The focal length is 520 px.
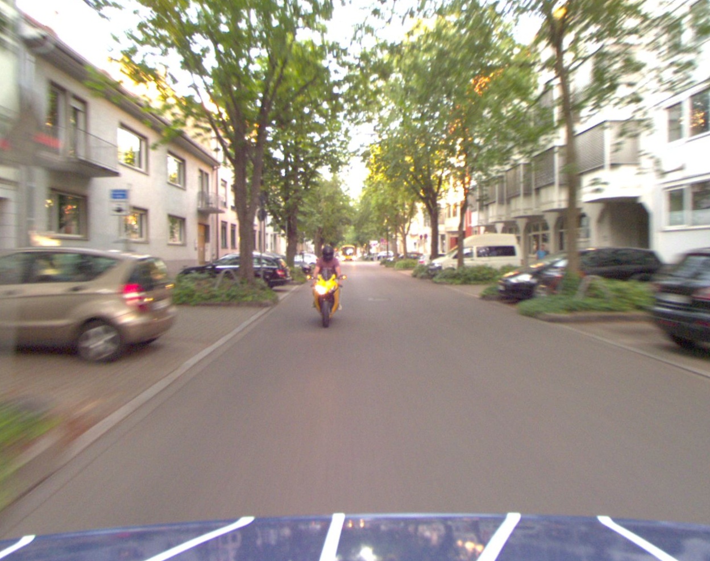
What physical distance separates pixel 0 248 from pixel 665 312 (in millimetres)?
8394

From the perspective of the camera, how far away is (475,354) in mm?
8359

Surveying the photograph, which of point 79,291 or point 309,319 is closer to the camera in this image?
point 79,291

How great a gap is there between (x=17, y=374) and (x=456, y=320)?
8887 millimetres

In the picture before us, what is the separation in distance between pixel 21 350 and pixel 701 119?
20.5 m

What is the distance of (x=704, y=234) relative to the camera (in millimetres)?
16297

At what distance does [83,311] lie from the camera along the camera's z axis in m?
6.86

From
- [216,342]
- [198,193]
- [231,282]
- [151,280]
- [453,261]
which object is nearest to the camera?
[151,280]

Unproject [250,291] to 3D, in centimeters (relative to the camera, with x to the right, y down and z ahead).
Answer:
(-309, 29, 1497)

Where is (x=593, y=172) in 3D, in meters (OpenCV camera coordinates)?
(9.49, -4.37, 20.93)

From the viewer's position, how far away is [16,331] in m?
6.79

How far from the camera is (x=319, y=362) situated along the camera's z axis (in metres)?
7.89

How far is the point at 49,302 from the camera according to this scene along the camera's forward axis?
6804mm

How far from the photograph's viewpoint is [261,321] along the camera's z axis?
41.2 feet

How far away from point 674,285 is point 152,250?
20.8 meters

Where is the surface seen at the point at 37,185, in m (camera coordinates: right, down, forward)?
(-2.79, -0.84, 4.40)

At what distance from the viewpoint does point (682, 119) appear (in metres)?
18.1

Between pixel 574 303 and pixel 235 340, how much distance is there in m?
7.90

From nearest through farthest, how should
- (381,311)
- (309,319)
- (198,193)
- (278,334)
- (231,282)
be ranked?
(278,334) < (309,319) < (381,311) < (231,282) < (198,193)

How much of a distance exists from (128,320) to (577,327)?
9027 millimetres

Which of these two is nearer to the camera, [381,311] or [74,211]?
[381,311]

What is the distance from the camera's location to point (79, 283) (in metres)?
7.00
